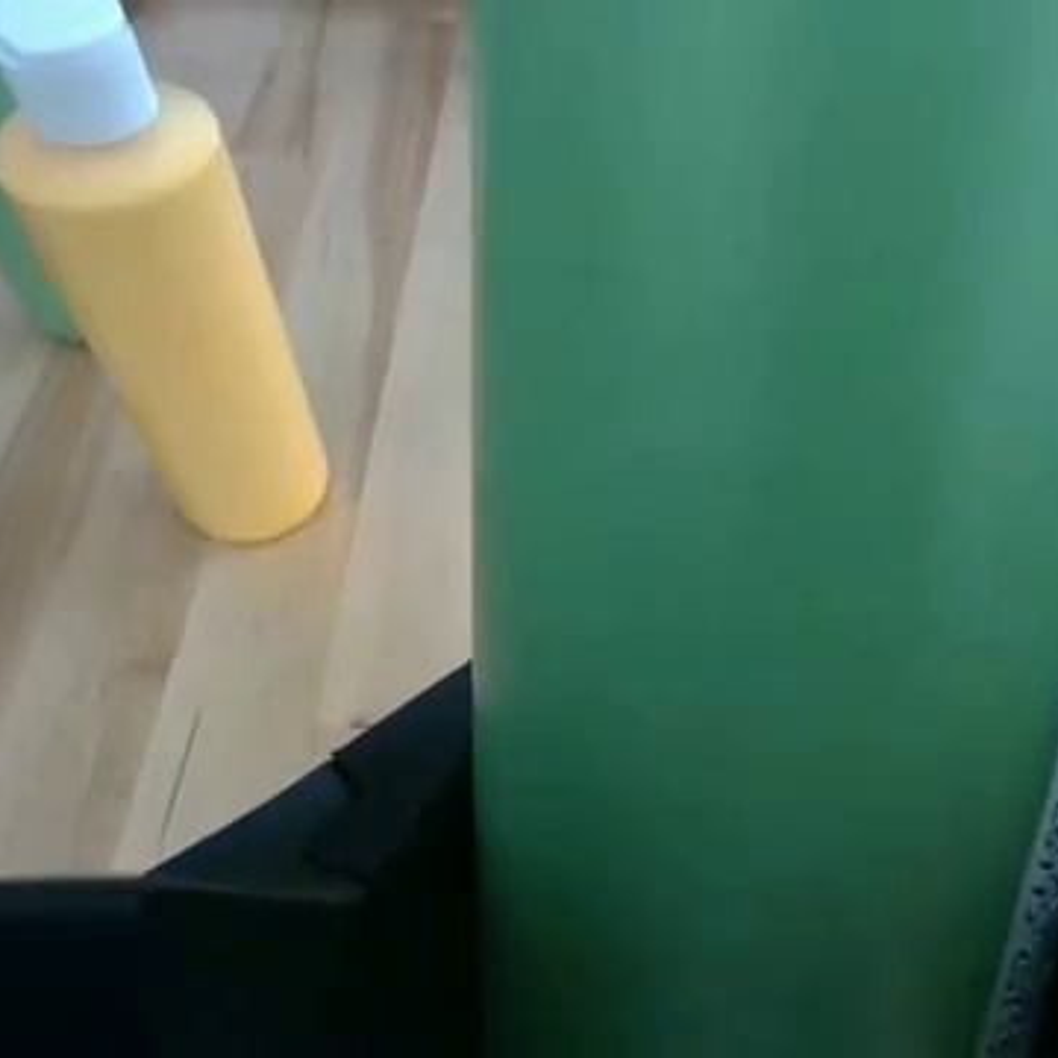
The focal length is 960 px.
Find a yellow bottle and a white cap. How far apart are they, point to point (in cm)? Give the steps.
Yellow bottle: pixel (110, 160), depth: about 20.5 cm
White cap: pixel (63, 45), depth: about 19.1 cm
Difference in the image plane: about 1.8 cm
Depth difference = 20.5 - 19.1 = 1.4 cm
Distance = sqrt(difference in the image plane^2 + depth difference^2) = sqrt(1.8^2 + 1.4^2) = 2.3 cm
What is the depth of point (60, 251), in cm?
21.6
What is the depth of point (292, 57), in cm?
47.3
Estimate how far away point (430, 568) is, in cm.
31.2
